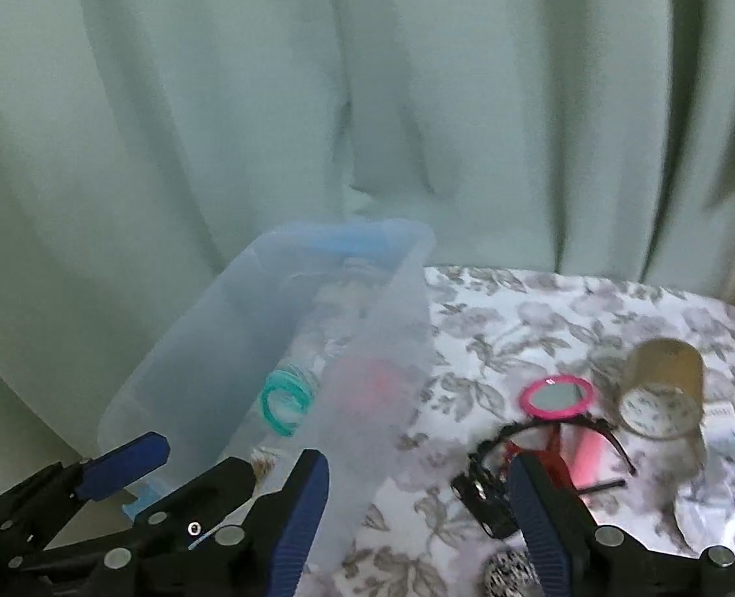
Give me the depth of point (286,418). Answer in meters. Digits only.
0.407
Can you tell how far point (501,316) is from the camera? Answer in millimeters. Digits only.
468
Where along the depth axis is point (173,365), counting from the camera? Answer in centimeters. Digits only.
36.0
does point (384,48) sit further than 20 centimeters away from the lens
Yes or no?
yes
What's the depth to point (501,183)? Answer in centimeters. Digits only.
43.2
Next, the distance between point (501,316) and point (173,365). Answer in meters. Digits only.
0.369
